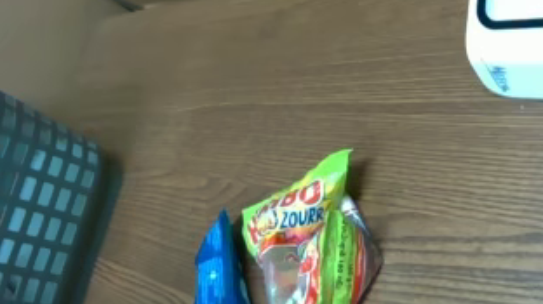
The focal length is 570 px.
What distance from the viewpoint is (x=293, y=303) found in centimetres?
42.5

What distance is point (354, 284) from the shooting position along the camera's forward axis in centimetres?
42.0

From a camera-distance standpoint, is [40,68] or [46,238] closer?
[46,238]

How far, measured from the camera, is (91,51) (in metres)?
0.99

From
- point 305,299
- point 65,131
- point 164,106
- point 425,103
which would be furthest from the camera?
point 164,106

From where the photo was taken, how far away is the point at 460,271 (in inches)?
15.31

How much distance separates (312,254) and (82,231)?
39.2 centimetres

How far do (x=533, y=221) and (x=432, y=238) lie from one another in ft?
0.24

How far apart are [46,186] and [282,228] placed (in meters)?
0.35

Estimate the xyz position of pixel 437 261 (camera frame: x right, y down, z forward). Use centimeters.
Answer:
(12.1, 7.9, 40.3)

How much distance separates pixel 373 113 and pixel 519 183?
151 mm

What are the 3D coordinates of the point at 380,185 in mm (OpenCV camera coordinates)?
(90, 27, 464)

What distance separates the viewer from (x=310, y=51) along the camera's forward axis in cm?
58.6

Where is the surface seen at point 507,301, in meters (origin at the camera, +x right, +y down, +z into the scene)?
(0.153, 0.097, 0.359)

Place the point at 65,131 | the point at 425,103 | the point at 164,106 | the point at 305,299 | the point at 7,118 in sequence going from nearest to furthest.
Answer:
the point at 305,299 < the point at 425,103 < the point at 7,118 < the point at 65,131 < the point at 164,106

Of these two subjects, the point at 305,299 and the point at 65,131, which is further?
the point at 65,131

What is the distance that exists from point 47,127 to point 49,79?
0.39m

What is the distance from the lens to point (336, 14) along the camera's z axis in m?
0.58

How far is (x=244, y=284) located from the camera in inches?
20.20

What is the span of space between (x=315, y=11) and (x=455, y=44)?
187 mm

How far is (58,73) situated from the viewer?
1037 mm

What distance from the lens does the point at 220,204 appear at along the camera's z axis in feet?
1.97

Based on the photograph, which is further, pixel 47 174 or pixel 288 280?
pixel 47 174
